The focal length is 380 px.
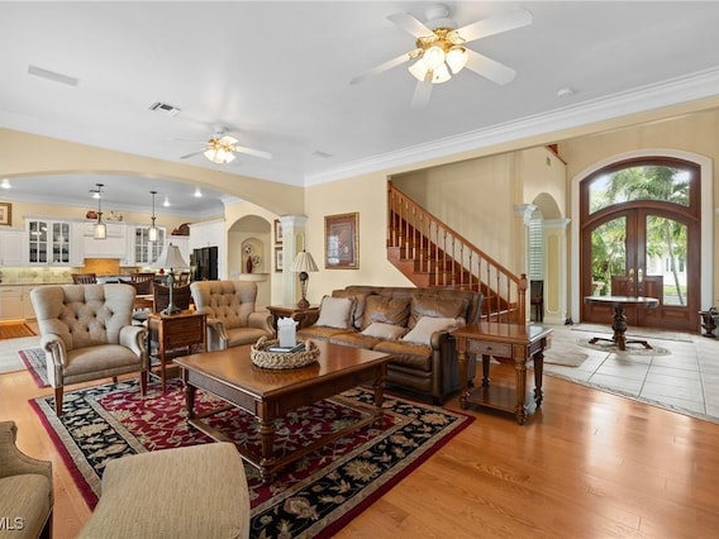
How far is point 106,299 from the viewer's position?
12.3ft

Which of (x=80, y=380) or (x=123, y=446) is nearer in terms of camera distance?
(x=123, y=446)

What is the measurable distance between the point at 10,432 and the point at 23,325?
25.4 feet

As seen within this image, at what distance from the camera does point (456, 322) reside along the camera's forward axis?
12.3 ft

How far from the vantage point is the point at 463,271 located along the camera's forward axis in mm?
6145

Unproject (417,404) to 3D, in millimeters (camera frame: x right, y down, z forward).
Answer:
(513, 1216, 3460)

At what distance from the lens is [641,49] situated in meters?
3.02

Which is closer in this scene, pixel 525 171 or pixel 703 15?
pixel 703 15

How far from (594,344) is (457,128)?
4103 millimetres

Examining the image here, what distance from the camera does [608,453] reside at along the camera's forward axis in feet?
8.75

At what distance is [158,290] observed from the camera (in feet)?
16.1

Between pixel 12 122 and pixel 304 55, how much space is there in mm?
3361

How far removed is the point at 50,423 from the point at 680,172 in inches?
407

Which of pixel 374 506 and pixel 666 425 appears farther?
pixel 666 425

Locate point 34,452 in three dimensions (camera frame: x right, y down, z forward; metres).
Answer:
(-2.21, 1.24, 2.48)

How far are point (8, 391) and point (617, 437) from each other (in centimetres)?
545

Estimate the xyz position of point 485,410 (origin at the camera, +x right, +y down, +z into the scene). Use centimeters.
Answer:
(109, 123, 338)

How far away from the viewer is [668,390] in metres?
4.00

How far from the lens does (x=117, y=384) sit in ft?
12.7

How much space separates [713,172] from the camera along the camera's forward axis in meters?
7.15

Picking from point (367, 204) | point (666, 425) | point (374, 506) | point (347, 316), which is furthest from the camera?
point (367, 204)

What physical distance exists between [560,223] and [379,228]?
4843 mm

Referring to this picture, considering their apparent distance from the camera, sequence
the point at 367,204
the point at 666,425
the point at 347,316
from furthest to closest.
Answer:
the point at 367,204 → the point at 347,316 → the point at 666,425
